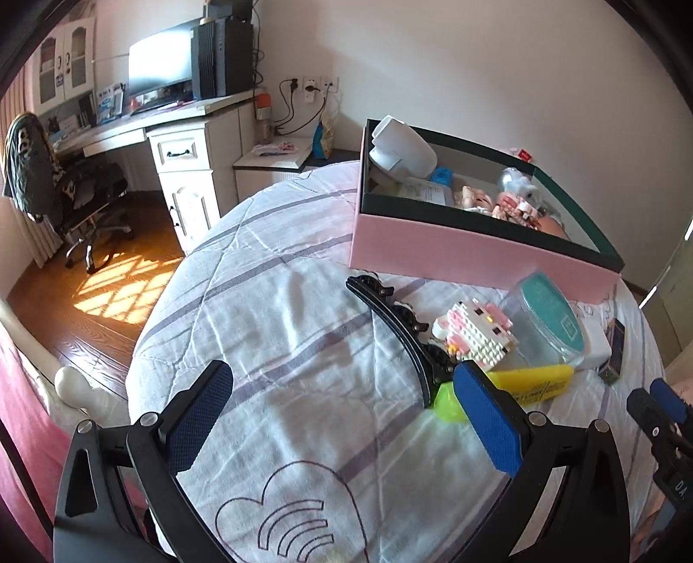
The spot at (381, 283) vs the yellow highlighter located at (537, 383): is the first one farther from the camera?
A: No
B: Yes
B: Yes
Hey, which is nearer the camera, the spot at (500, 243) or the spot at (146, 414)?
A: the spot at (500, 243)
B: the spot at (146, 414)
B: the spot at (146, 414)
Check whether the spot at (423, 221) lies at a greater depth than the spot at (467, 164).
A: Yes
B: No
B: No
How far does the spot at (442, 262) lie from the point of view of this shot?
A: 171 millimeters
B: 370 millimeters
A: 171 millimeters
Can you tell how far the spot at (147, 383) is from the camera?
A: 214 millimeters
B: 108 millimeters
B: 108 millimeters
Between the spot at (423, 221) and the yellow highlighter located at (537, 383), what's the distance?
A: 116 millimeters
B: 59 millimeters
C: 229 millimeters
A: 116 millimeters
